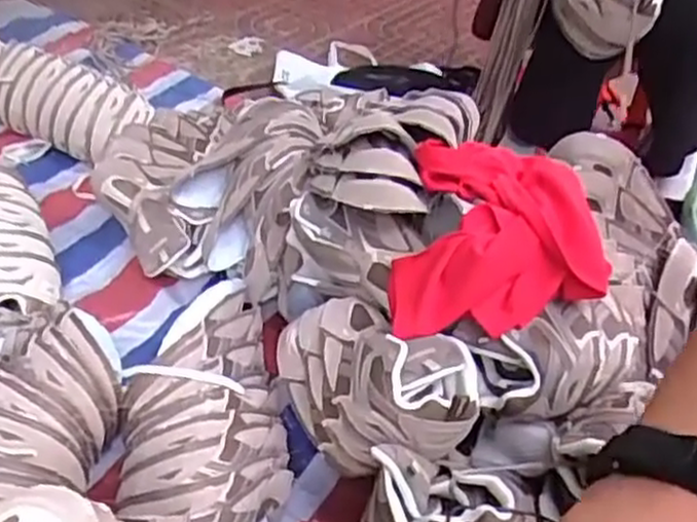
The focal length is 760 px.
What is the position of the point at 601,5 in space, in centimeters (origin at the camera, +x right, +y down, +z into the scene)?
(34.3, -34.6, 103.0)

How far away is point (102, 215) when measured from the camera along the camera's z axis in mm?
1190

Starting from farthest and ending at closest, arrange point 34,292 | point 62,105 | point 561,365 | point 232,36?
point 232,36 > point 62,105 > point 34,292 > point 561,365

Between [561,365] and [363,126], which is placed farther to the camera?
[363,126]

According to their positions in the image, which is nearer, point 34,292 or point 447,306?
point 447,306

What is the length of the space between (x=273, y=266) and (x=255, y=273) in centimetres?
2.6

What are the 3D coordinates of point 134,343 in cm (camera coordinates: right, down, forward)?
(-30.7, 11.9, 108.3)

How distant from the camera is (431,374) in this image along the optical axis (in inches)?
30.17

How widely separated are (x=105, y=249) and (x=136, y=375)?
0.41m

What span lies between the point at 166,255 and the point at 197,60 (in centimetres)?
75.4

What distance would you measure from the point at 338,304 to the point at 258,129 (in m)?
0.28

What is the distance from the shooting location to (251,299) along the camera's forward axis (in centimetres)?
103.1

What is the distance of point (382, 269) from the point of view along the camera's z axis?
869 millimetres

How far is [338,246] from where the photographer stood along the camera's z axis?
86.8cm

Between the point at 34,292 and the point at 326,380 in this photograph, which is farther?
the point at 34,292

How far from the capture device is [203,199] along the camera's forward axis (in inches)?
42.45

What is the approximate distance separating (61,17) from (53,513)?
57.83 inches

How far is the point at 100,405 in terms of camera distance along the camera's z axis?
857mm

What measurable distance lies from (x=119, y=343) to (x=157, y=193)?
221 mm

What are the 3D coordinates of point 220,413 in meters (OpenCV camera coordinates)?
(-0.138, 0.165, 0.817)

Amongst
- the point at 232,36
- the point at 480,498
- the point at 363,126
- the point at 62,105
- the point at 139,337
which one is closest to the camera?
the point at 480,498

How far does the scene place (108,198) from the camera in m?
1.11

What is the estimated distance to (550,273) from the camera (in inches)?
31.21
